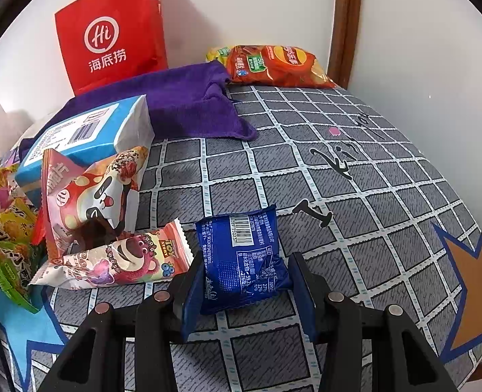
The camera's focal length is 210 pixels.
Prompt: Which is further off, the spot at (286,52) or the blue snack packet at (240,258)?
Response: The spot at (286,52)

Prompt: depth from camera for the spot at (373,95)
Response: ~418 millimetres

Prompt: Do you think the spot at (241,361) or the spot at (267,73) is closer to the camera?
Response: The spot at (241,361)

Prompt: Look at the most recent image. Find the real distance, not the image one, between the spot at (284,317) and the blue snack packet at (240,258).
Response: ~41 millimetres

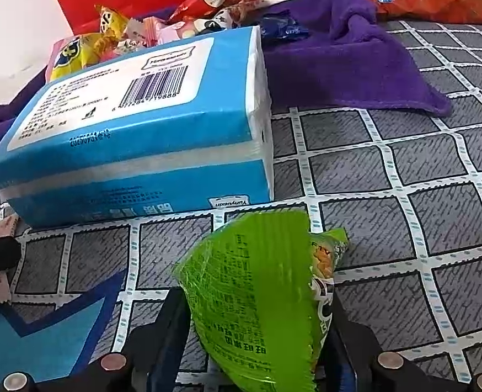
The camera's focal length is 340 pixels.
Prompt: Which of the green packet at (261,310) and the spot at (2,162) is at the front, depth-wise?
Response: The green packet at (261,310)

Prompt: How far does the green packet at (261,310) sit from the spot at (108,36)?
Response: ~285 millimetres

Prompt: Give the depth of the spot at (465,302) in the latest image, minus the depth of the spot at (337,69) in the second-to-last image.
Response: -386 millimetres

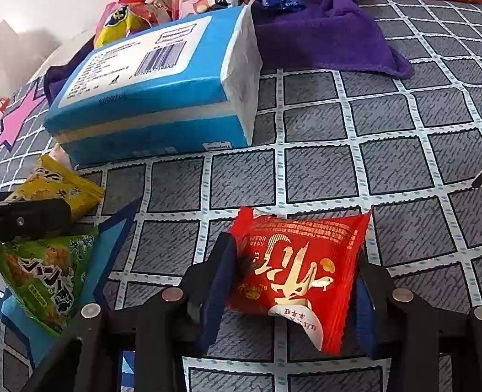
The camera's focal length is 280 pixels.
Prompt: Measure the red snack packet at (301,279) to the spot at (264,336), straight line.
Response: ~34 millimetres

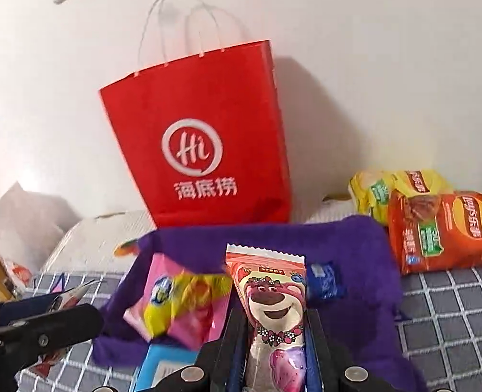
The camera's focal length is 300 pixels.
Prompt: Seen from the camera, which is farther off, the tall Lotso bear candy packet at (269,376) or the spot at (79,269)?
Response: The spot at (79,269)

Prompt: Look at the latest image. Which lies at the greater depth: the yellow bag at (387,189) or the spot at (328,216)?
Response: The spot at (328,216)

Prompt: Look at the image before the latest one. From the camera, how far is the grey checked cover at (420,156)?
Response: ~130 millimetres

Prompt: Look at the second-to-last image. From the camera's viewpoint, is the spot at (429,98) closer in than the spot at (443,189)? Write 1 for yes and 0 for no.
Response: 0

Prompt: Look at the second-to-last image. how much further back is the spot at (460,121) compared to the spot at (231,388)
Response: ~31 millimetres

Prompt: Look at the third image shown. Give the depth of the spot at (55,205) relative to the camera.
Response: ~148 millimetres

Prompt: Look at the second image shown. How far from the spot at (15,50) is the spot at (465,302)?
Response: ~724 millimetres

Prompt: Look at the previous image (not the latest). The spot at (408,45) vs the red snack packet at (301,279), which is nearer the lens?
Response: The red snack packet at (301,279)

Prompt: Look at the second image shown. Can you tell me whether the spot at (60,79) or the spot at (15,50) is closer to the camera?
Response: The spot at (60,79)

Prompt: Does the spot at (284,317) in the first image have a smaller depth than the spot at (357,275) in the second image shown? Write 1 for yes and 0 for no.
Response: 1

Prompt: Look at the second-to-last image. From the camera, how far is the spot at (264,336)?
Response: ~107 millimetres

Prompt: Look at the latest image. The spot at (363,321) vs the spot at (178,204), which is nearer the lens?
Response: The spot at (363,321)

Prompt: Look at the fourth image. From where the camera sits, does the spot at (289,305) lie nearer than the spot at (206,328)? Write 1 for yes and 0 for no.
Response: 1

